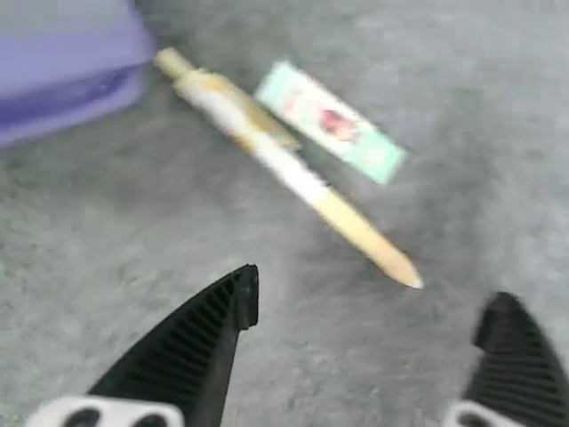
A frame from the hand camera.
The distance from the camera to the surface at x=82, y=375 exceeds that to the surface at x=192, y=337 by 7.5 cm.
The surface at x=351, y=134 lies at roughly 16.7 cm from the camera.
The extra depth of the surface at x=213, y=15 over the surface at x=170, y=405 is 7.2 cm.
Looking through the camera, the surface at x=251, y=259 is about 17.4 cm away.
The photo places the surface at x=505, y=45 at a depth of 17.4 cm.
